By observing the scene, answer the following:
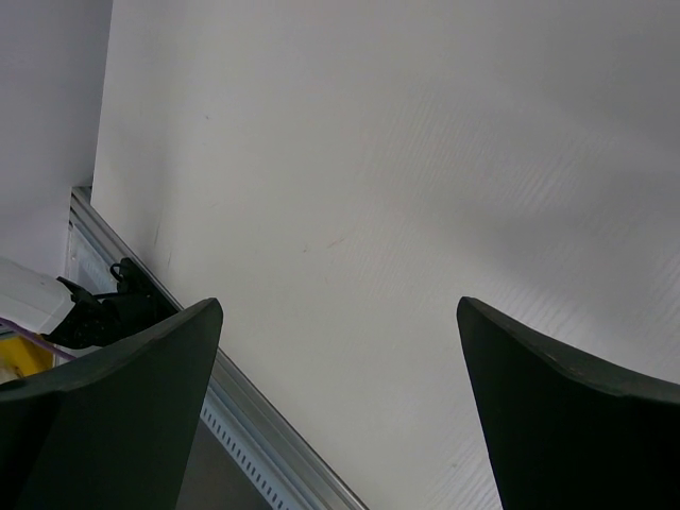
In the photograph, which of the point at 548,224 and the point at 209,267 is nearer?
the point at 548,224

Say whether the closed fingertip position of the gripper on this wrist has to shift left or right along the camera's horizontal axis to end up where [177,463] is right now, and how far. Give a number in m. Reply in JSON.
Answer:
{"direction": "left", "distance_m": 0.044}

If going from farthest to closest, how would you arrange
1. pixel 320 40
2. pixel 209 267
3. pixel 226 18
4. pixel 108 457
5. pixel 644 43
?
pixel 209 267, pixel 226 18, pixel 320 40, pixel 644 43, pixel 108 457

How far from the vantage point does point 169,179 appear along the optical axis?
1.849ft

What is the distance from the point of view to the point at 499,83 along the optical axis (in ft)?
0.959

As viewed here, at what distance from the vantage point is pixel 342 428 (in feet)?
1.431

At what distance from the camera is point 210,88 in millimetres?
483

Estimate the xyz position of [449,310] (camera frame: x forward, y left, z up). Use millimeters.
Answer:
(342, -90, -42)

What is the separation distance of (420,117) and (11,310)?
0.490 metres

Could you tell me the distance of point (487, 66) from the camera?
0.971 ft

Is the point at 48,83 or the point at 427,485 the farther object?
the point at 48,83

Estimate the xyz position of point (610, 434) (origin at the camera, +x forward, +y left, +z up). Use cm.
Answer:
(6.7, -4.4, -2.8)

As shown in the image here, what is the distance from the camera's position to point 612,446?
6.6 cm

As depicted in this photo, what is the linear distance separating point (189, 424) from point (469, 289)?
0.255 m

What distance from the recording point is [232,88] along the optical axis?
1.513ft

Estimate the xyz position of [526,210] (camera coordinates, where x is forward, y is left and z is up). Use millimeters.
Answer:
(295, -132, 35)

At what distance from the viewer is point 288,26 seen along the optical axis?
40.0 centimetres

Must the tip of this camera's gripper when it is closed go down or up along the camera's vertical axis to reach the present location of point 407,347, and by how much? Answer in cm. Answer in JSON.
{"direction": "down", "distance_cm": 6.1}

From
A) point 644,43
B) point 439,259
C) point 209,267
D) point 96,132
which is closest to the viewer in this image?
point 644,43

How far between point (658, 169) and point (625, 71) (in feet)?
0.206

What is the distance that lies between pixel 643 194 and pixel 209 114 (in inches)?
17.25

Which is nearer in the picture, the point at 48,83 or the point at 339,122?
the point at 339,122

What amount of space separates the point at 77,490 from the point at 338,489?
17.21 inches

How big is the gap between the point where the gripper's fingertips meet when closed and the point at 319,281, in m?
0.276

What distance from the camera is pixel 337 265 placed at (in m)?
0.407

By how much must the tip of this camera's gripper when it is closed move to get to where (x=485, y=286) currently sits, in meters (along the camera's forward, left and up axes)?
(0.171, -0.113, -0.003)

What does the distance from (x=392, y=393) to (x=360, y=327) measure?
6.8 cm
